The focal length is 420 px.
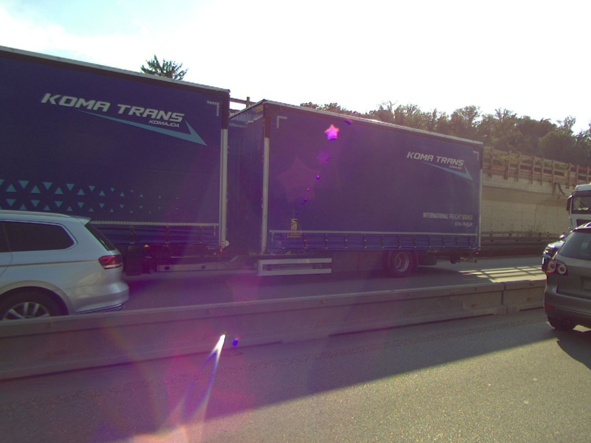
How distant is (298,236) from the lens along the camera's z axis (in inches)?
387

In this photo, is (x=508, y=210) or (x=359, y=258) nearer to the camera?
(x=359, y=258)

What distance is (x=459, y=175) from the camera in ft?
42.1

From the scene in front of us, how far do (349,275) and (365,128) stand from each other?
3638 mm

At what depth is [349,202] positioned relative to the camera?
10609 mm

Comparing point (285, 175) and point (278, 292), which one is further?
point (285, 175)

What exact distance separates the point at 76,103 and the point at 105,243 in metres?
3.60

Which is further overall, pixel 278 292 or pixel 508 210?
pixel 508 210

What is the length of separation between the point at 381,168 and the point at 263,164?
3434 mm

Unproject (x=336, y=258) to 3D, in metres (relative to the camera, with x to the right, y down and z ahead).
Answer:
(1.00, 0.87, 10.30)

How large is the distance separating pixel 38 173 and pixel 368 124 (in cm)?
742

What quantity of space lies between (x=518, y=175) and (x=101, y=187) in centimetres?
2592

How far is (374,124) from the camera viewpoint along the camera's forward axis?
10863 millimetres

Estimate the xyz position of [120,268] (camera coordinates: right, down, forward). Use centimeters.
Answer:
(-201, 53, 487)

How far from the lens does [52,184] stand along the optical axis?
281 inches

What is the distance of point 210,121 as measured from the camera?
28.2 feet

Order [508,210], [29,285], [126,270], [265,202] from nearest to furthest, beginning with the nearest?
1. [29,285]
2. [126,270]
3. [265,202]
4. [508,210]

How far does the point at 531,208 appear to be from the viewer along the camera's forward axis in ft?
97.0

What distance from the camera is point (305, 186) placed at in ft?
32.4

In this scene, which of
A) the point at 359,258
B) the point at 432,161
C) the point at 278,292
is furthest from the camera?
the point at 432,161

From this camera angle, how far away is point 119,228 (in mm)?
5060

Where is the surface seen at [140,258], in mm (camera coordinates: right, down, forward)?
(-1866, 435, 5095)

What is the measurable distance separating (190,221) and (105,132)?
7.13ft
